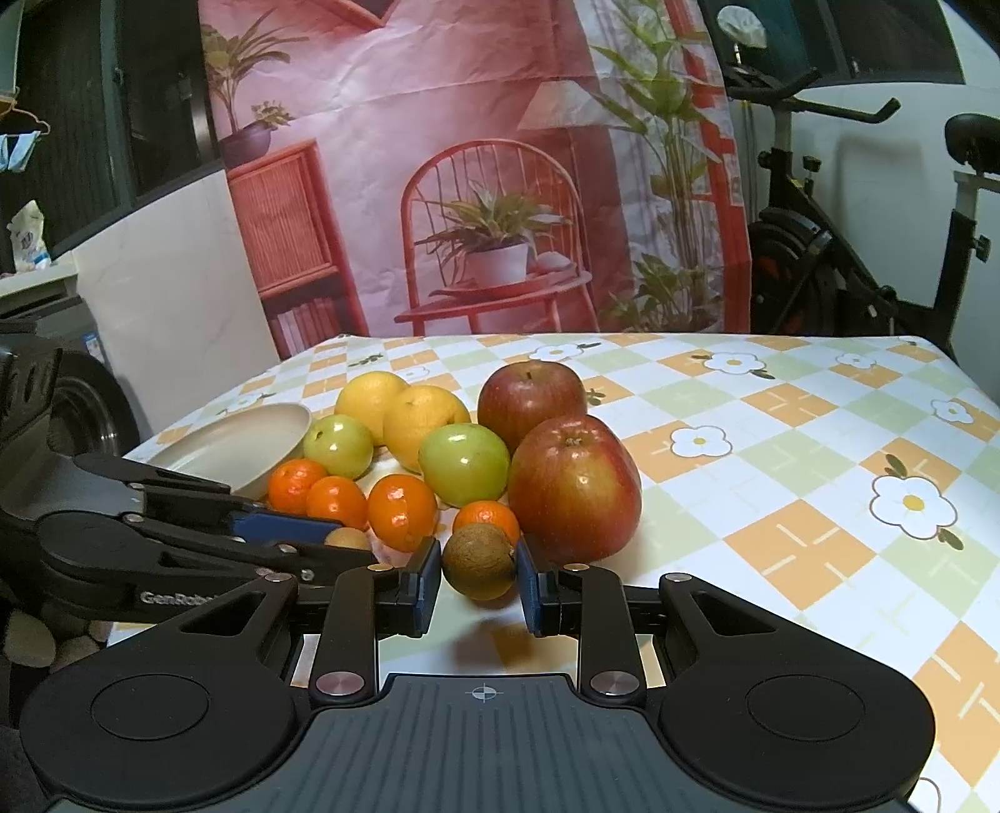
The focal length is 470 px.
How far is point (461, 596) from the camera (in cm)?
19.9
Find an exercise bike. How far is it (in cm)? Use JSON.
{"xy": [810, 286], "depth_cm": 95.4}
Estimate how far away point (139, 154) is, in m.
1.014
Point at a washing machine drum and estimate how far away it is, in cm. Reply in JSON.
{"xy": [92, 413], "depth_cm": 100.5}
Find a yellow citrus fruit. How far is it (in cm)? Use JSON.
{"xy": [425, 408], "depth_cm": 27.3}
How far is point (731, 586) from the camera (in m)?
0.165
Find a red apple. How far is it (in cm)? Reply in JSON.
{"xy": [574, 492], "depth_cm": 17.6}
